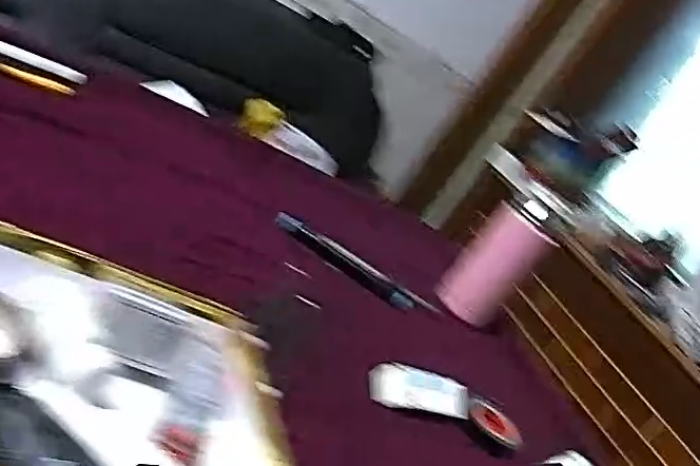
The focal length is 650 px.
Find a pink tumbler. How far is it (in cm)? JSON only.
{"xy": [506, 249], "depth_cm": 69.3}
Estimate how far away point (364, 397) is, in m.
0.453
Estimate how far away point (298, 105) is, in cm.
159.9
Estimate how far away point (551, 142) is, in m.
1.397
